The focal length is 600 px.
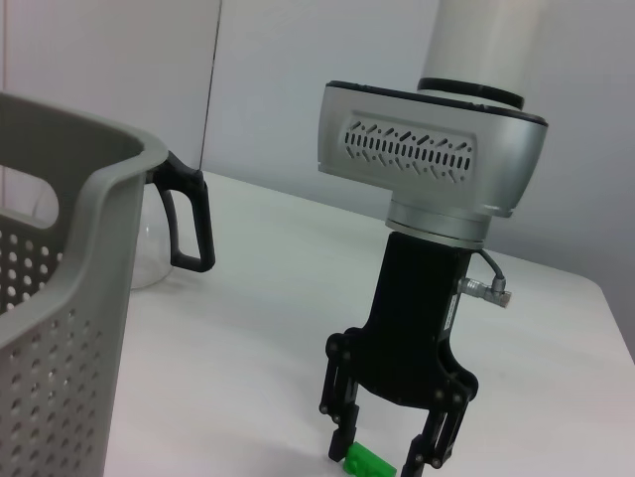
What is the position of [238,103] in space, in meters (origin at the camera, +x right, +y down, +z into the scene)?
(-0.106, -0.202, 0.884)

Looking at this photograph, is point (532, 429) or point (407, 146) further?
point (532, 429)

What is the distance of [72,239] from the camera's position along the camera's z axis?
0.208m

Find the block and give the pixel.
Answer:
(369,463)

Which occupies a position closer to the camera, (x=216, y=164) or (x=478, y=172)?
(x=478, y=172)

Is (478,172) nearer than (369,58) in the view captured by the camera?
Yes

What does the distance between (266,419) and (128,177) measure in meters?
0.240

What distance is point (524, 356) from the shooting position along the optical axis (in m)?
0.570

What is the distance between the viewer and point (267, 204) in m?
0.820

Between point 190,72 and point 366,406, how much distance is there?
0.549m

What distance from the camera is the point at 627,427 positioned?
19.46 inches

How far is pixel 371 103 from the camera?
29.4 cm

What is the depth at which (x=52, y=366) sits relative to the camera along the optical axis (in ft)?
0.723

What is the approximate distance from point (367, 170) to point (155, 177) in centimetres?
26.4

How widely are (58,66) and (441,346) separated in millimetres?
448

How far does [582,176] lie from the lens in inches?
32.82

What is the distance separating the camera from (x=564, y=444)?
17.85 inches

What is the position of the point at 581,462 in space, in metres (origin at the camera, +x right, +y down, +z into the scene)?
(0.195, 0.158, 0.438)
